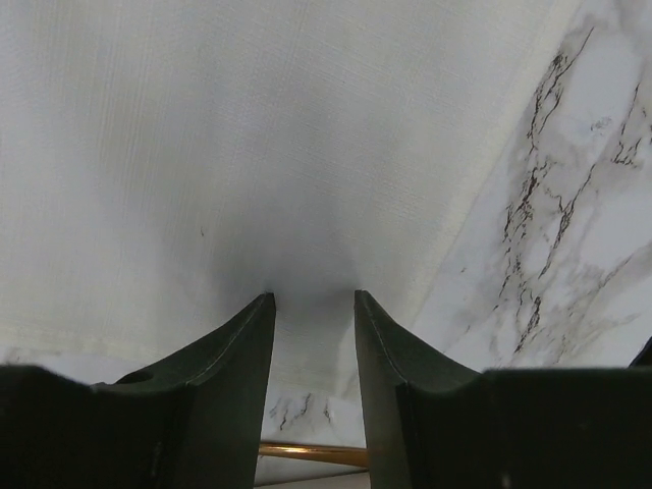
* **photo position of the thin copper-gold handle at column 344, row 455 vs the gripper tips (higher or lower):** Lower.
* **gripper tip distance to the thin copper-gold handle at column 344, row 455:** 98 millimeters.
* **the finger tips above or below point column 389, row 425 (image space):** Above.
